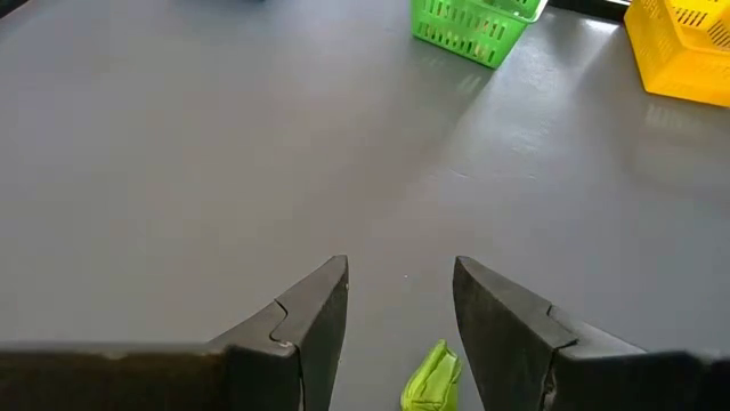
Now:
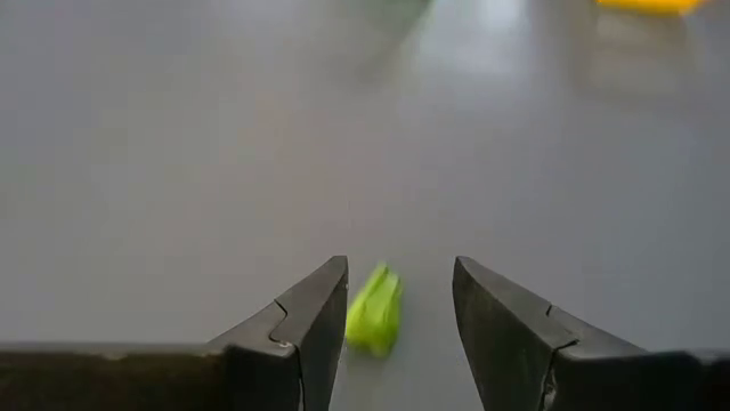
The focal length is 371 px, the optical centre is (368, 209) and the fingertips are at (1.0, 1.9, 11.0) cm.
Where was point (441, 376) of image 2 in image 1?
out of view
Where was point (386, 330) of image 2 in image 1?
[445, 407]
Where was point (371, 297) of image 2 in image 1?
[431, 374]
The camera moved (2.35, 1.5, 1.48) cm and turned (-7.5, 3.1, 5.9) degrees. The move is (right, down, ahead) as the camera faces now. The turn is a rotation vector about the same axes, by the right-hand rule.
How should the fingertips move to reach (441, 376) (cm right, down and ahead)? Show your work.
In image 1: out of view, so can't triangulate
Estimated depth ≈ 16.5 cm
Right of the camera = (x - centre x) · depth / focal length = (441 - 368) · 16.5 / 371 = 3.2 cm
Down from the camera = (y - centre y) · depth / focal length = (376 - 209) · 16.5 / 371 = 7.4 cm
From the fingertips = (right, down, depth) - fingertips = (3.2, 7.4, 16.5) - (1.0, 1.9, 11.0) = (2.2, 5.5, 5.5) cm
If I closed now, would that point be between the fingertips? no
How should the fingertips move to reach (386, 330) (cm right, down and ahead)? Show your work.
In image 1: (445, 407)
Lens distortion: small
Corrected for the turn = (445, 407) rotated by (7.5, -3.1, -5.9) degrees = (437, 340)
Disparity in x = 437 - 386 = 51 px
Pixels from centre = 437 - 368 = 69 px
Depth = (focal length · move right - pixels from centre · move ahead) / disparity = (371 · 2.35 - 69 · 1.48) / 51 = (871.85 - 102.12) / 51 = 769.73 / 51 = 15.1 cm
Right of the camera = (x - centre x) · depth / focal length = (386 - 368) · 15.1 / 371 = 0.7 cm
Down from the camera = (y - centre y) · depth / focal length = (330 - 209) · 15.1 / 371 = 4.9 cm
From the fingertips = (right, down, depth) - fingertips = (0.7, 4.9, 15.1) - (1.0, 1.9, 11.0) = (-0.3, 3.0, 4.1) cm
If I closed now, would that point be between the fingertips? no
